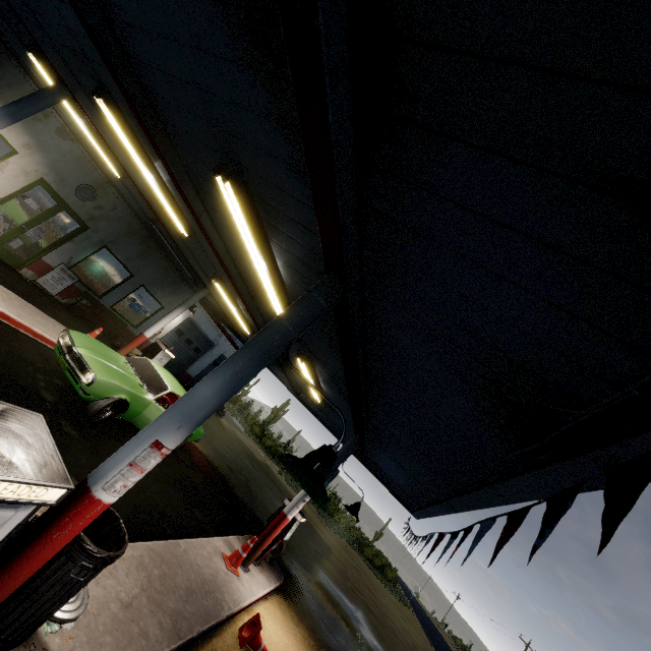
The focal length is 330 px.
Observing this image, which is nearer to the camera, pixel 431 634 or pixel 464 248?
pixel 464 248

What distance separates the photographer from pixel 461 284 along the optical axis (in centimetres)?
220

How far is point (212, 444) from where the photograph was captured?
1544cm

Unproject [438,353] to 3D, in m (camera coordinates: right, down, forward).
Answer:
(1.06, 0.26, 3.04)

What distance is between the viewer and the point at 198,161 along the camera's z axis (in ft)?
14.1

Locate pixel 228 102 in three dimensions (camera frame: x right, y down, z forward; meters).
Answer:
(-0.84, -1.94, 2.82)

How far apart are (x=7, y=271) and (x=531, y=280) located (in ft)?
44.0

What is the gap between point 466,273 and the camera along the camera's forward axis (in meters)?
2.10

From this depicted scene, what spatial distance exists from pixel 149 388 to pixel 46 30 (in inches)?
281

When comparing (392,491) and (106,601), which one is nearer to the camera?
(106,601)

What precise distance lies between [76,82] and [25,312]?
530 cm

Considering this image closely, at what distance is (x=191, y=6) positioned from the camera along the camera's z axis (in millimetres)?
2338

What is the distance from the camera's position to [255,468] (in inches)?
869

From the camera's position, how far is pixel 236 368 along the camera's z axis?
2.69 meters

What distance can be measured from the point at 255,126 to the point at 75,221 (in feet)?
37.6

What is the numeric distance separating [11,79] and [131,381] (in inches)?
324

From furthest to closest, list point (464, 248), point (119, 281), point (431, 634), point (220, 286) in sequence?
point (431, 634)
point (119, 281)
point (220, 286)
point (464, 248)

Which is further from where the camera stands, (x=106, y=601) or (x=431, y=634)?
(x=431, y=634)

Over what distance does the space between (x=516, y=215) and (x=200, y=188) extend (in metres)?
4.74

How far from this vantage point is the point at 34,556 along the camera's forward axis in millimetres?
2178

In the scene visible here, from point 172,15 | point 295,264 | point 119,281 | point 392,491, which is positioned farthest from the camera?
point 119,281

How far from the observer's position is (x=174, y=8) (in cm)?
250

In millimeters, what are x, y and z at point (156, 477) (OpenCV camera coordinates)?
(-3947, 3544, 7586)
